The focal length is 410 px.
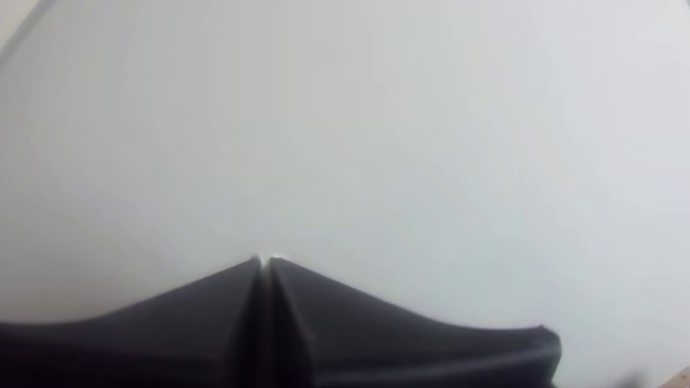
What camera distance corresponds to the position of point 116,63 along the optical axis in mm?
632

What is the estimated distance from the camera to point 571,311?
24.47 inches

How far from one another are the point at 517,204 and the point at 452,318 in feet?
0.692

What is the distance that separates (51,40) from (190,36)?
0.349 meters

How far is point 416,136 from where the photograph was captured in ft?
1.946

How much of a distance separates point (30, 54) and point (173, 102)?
15.92 inches

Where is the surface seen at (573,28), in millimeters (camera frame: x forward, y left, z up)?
(521, -360, 236)

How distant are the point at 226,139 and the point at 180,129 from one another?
0.086 meters

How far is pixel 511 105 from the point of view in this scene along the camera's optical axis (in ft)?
1.848

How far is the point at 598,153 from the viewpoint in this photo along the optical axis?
22.03 inches

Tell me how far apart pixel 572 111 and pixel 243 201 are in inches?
21.31

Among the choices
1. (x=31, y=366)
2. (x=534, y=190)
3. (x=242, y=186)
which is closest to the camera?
(x=31, y=366)

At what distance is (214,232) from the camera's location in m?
0.675

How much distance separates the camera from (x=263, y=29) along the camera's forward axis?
0.586m

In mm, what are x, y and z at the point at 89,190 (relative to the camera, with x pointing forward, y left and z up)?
(702, 499, 0)

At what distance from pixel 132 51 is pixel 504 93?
616mm

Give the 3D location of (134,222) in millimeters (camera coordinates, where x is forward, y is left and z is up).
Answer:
(701, 391, -60)

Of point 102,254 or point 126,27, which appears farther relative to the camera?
point 102,254

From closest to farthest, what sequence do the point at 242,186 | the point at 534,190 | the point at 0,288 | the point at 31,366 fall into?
the point at 31,366
the point at 534,190
the point at 242,186
the point at 0,288

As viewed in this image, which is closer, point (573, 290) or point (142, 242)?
point (573, 290)

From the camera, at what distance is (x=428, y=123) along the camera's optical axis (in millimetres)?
587

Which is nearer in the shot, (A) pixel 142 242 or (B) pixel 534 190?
(B) pixel 534 190

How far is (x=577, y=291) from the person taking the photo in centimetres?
61.3
